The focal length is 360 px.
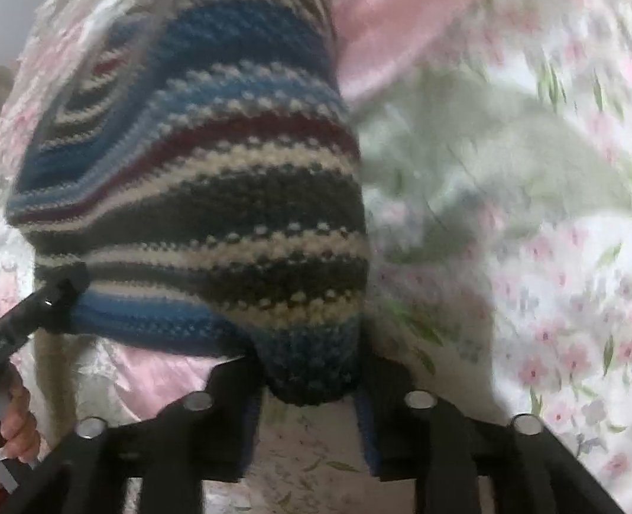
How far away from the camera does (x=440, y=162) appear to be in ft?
0.359

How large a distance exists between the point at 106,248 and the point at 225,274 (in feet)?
0.318

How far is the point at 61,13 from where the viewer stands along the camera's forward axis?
576 millimetres

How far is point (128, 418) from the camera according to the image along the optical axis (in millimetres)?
212

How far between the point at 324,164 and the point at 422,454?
7.5 cm

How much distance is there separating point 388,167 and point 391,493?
0.117 m

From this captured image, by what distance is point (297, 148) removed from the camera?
0.093 metres

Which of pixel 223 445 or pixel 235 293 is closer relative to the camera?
pixel 223 445

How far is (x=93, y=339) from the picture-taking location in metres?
0.247

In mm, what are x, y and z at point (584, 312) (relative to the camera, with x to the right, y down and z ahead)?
(77, 17, 83)

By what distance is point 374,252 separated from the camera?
4.61 inches

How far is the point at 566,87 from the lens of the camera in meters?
0.086

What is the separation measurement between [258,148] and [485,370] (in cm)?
9.1

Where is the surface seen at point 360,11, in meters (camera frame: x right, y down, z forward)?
(0.020, -0.106, 0.131)

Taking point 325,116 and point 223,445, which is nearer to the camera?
point 223,445

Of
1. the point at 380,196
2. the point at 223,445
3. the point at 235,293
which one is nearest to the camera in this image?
the point at 223,445

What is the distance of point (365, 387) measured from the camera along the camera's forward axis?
0.296ft

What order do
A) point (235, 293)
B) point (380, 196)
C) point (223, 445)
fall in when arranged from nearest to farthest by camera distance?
point (223, 445) → point (235, 293) → point (380, 196)

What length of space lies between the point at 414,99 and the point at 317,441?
132 millimetres

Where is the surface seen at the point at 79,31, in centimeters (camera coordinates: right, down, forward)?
(-40.7, -38.4, 43.8)

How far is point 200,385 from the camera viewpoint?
17.2 cm

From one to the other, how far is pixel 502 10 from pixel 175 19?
0.117m

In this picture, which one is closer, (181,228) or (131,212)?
(181,228)
